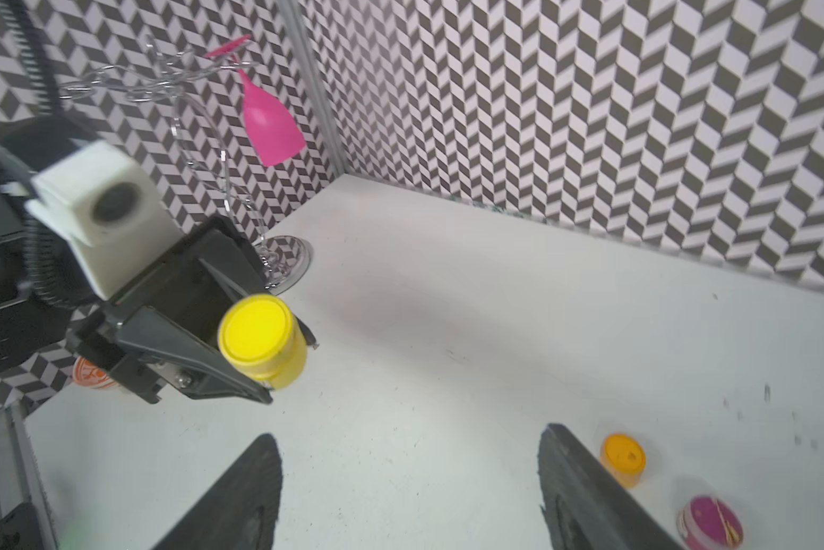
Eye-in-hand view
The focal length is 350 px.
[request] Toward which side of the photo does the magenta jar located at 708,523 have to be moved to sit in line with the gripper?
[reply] left
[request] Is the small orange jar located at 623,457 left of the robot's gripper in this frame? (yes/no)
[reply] no
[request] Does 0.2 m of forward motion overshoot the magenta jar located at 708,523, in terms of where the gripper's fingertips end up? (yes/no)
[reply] yes
